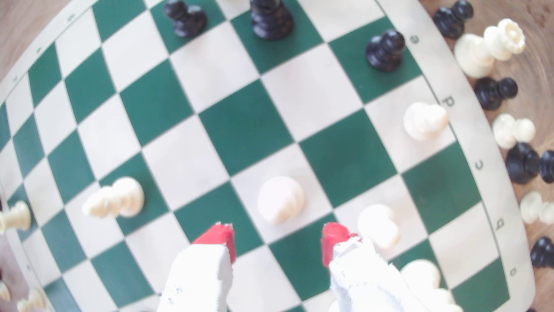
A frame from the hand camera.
The distance between the lens and the spot at pixel (523, 70) is 15.4 cm.
The spot at pixel (118, 155) has a depth from the camera of 16.9 cm.
The depth of the spot at pixel (146, 79) is 16.7 cm.
Measured point to point, the spot at pixel (146, 79) and the spot at pixel (78, 212) are 8.8 cm apart.
Relative to the camera, the spot at pixel (287, 250) sits at a depth of 16.6 cm.
The segment joining the spot at pixel (118, 155) and the spot at pixel (451, 144) has a length of 17.1 cm.
